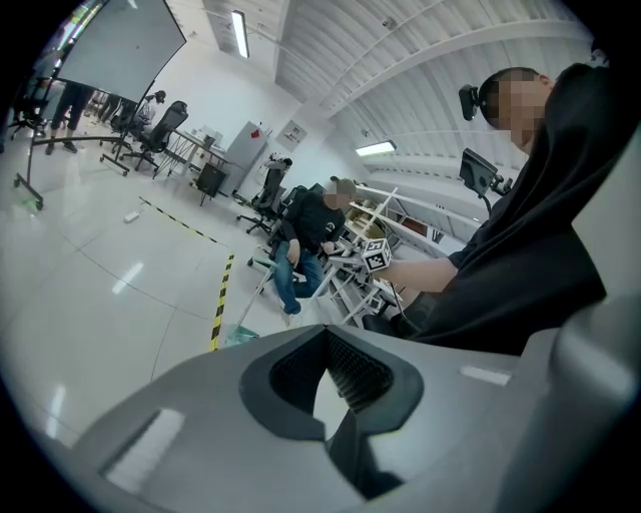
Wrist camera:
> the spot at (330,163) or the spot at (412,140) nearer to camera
spot at (412,140)
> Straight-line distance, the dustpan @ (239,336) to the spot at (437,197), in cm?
352
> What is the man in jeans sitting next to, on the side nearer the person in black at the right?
a white metal frame
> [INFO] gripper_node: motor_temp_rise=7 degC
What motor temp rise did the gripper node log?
It logged a motor temp rise of 7 degC.
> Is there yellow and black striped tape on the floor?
Yes, there is.
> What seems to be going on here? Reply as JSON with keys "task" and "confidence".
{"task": "people working with handheld or robot gripper gear in a lab, possibly recording data", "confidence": "low"}
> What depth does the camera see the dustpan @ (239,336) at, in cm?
82
